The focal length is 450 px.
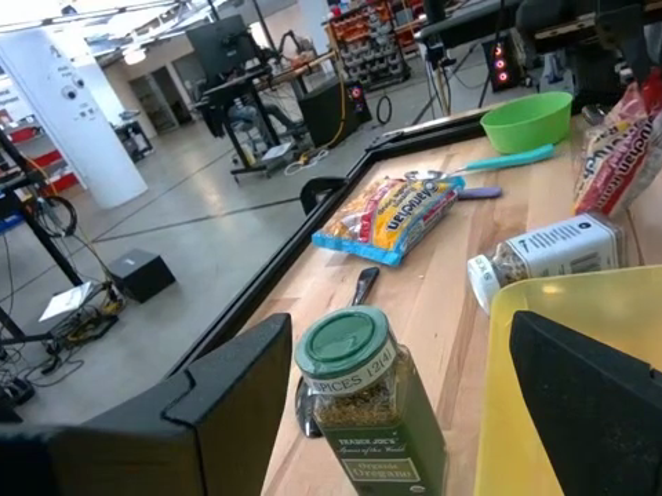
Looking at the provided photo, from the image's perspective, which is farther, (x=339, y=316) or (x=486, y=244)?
(x=486, y=244)

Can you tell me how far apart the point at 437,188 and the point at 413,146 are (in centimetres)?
29.3

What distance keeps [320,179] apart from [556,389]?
628 millimetres

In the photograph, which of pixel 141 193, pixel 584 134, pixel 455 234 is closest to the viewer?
pixel 455 234

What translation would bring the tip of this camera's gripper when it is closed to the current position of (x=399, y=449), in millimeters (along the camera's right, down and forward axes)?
(14, 72, 93)

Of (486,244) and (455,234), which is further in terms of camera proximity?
(455,234)

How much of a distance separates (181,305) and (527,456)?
2.837 metres

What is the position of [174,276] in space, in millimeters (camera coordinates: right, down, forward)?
(-1137, 207, 3341)

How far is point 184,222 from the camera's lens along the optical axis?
14.490 feet

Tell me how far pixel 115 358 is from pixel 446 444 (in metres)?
2.705

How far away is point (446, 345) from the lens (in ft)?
1.065

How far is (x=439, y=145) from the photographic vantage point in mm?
737

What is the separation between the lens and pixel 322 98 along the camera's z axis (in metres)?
4.669

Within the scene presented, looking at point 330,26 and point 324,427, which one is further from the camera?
point 330,26

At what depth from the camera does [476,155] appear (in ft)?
2.088

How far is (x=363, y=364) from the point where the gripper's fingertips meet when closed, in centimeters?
9.0

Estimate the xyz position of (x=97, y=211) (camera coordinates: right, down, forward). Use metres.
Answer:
(-2.829, -0.443, 5.607)

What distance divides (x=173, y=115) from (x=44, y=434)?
6.568 meters

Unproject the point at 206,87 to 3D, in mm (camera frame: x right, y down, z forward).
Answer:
(-1161, -1505, 4272)

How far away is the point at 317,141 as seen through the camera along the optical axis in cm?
481.1

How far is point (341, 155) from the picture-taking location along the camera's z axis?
440.0 cm

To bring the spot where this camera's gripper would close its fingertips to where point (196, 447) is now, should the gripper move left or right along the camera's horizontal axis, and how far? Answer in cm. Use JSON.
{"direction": "left", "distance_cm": 3.6}

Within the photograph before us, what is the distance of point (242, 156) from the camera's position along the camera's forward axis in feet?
16.320

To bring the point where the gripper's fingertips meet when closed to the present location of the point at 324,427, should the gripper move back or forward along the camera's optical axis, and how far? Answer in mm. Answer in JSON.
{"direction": "forward", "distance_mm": 102}

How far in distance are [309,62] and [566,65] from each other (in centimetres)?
441.8

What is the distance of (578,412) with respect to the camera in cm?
7.5

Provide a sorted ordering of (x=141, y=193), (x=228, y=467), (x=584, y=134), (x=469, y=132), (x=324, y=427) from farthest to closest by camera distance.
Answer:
(x=141, y=193) > (x=469, y=132) > (x=584, y=134) > (x=324, y=427) > (x=228, y=467)
